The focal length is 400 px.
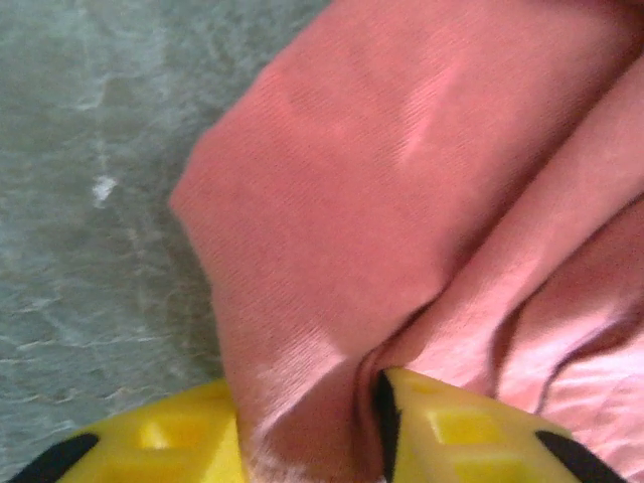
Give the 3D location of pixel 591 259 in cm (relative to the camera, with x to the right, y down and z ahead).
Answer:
(5.7, 0.3, 8.2)

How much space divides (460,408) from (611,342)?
45 millimetres

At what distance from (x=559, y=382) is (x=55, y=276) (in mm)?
111

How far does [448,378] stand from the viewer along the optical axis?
0.285ft

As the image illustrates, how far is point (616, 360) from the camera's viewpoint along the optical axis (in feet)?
0.294

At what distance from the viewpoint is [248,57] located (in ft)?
0.200

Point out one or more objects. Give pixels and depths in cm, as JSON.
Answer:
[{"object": "dusty red soft cloth t-shirt", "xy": [403, 201], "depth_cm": 7.2}, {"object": "bare grey stone-look table", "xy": [91, 201], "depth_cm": 6.7}]

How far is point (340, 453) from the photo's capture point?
0.280 feet

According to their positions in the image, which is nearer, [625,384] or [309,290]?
[309,290]

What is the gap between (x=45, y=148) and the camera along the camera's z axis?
0.063m

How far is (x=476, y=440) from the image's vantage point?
0.070 meters

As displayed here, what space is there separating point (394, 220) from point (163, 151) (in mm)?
42

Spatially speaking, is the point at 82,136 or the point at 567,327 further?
the point at 567,327

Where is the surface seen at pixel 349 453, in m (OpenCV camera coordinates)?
(0.007, 0.046, 0.086)

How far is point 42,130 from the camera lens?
0.061m

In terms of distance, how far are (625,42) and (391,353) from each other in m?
0.069

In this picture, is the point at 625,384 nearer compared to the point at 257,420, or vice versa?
the point at 257,420

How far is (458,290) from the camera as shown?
0.079 m
